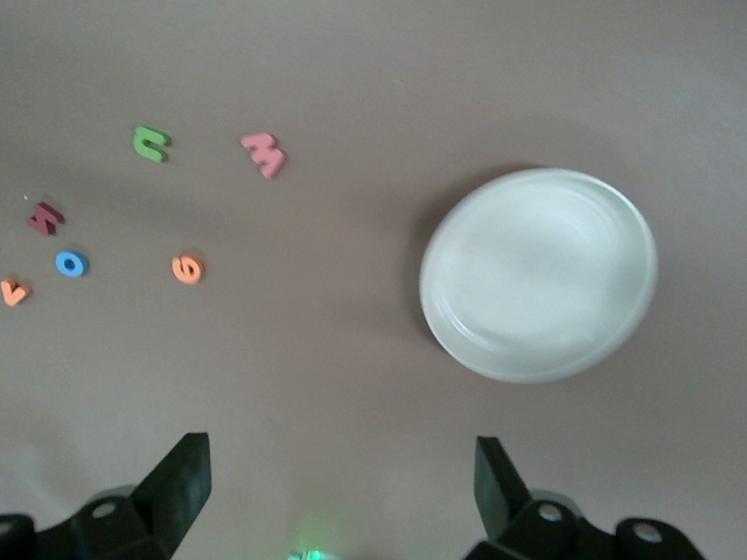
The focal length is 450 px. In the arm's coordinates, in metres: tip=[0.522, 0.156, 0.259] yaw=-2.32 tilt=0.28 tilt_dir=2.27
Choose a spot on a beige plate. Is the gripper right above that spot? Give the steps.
Beige plate: pixel (537, 274)
Going straight down, the gripper lands at: (371, 236)
Offset right in the picture ≈ 0.149 m
Offset up in the picture ≈ -0.034 m
Picture right, in the arm's axes = (cos(yaw), sin(yaw)) = (cos(-2.32), sin(-2.32)) = (-0.681, -0.732)
Picture up, in the arm's axes = (-sin(yaw), cos(yaw)) = (0.732, -0.681)
Move = offset right × picture right + offset up × picture up = 0.149 × (-0.681, -0.732) + (-0.034) × (0.732, -0.681) = (-0.126, -0.086) m
Target = tip + move = (0.522, 0.156) + (-0.126, -0.086) = (0.396, 0.070) m
Length of the move = √((-0.126)² + (-0.086)²) = 0.153 m
Lined up (within 0.02 m)? 0.153 ≥ 0.02, so no
